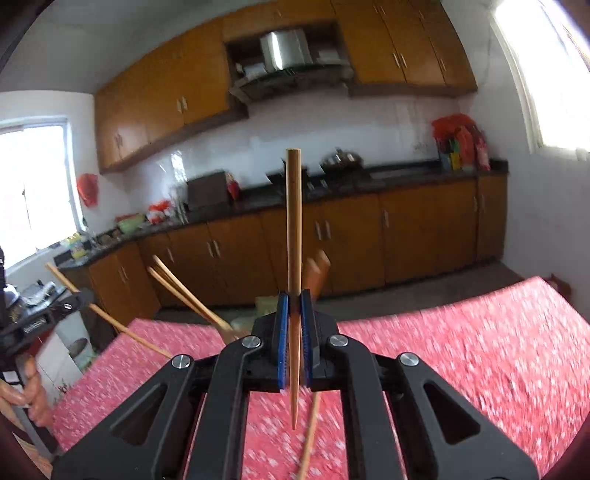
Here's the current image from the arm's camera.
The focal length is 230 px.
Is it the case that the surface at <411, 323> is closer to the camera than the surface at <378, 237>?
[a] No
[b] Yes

[b]

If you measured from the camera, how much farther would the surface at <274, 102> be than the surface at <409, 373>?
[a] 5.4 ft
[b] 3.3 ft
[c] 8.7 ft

[a]

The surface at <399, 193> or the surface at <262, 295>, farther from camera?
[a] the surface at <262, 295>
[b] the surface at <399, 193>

[a]

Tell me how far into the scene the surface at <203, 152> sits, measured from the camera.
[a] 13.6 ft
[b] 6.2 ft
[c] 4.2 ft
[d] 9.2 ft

[b]

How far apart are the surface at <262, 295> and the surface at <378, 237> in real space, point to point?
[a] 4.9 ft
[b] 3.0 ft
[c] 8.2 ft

[b]

